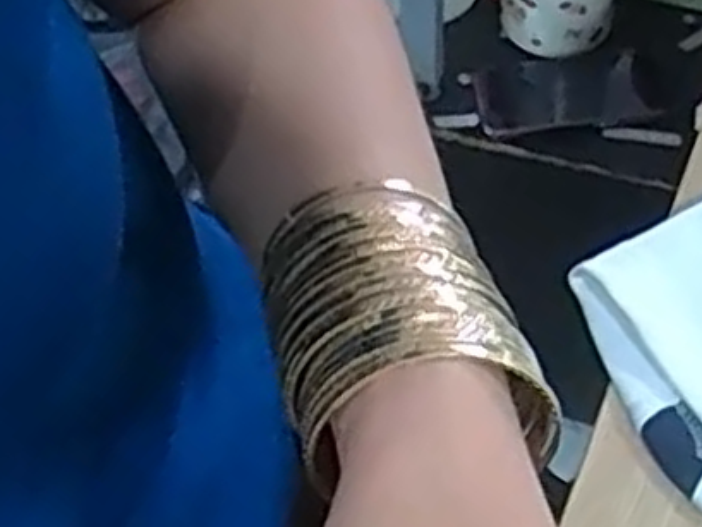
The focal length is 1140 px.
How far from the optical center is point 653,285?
1.346ft

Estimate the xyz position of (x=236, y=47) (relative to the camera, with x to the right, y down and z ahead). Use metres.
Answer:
(-0.031, -0.059, 0.312)

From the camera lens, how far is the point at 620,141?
3.012ft

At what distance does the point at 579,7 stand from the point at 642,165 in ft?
0.47

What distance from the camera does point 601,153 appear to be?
3.022ft

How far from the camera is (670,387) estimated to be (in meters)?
0.39

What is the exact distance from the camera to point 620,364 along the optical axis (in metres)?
0.40

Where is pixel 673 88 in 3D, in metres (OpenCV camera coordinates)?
(0.285, -0.155, 0.975)

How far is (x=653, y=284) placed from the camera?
0.41 meters

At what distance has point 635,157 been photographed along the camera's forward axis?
910mm

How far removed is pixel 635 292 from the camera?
0.41 metres

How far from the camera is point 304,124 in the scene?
11.89 inches

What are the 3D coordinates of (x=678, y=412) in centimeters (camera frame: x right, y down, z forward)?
(11.3, 5.2, 38.5)
